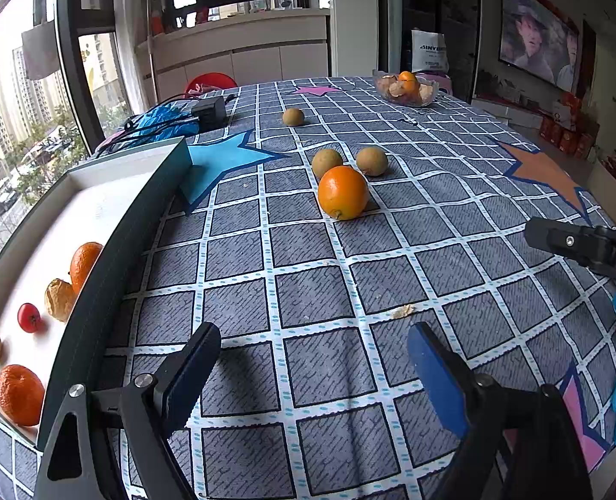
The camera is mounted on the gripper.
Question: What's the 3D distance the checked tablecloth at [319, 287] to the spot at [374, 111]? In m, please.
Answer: 0.326

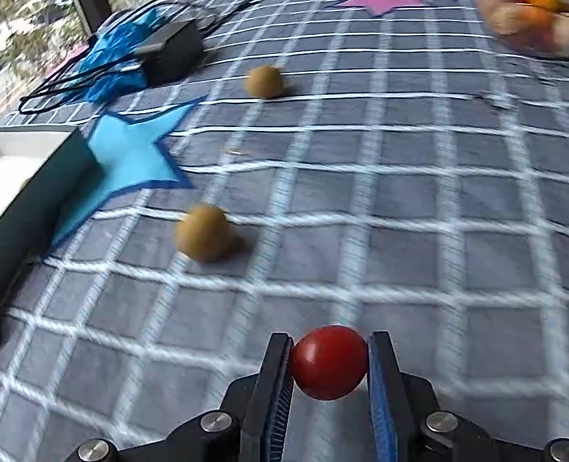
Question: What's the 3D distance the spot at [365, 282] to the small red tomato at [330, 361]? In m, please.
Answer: 0.063

